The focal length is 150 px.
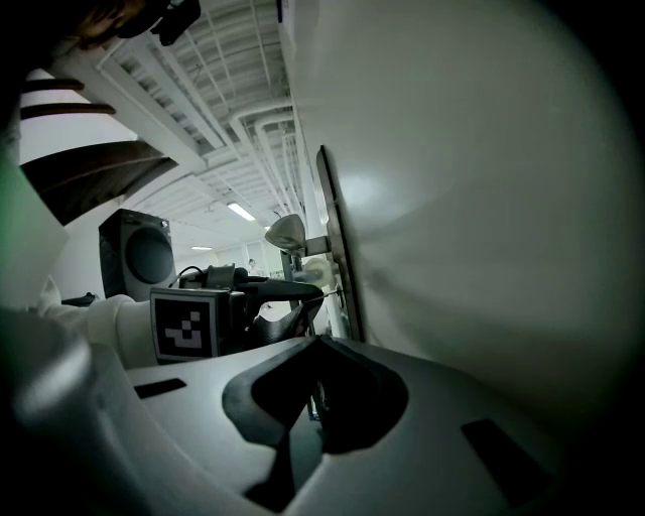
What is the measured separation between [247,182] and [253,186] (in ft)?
0.62

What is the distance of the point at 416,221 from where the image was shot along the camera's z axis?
2.45 inches

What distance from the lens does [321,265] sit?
605 millimetres

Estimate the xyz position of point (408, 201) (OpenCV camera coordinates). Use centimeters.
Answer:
(4.2, -2.8, 6.4)

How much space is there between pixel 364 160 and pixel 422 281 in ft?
0.28

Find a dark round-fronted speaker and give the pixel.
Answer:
[136,257]

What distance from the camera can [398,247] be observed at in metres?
0.08

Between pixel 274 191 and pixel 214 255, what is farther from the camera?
pixel 214 255

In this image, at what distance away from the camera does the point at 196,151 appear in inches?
45.90

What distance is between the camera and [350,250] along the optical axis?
17.6cm

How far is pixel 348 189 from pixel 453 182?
10.9cm

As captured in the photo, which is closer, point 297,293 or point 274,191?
point 297,293

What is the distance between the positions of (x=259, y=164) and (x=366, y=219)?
200.2cm

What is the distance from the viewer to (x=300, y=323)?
17.4 centimetres

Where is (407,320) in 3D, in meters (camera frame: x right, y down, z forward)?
(0.054, 0.037, 0.084)

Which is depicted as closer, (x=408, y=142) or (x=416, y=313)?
(x=408, y=142)

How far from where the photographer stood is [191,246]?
12.894 ft

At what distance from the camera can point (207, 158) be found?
51.85 inches
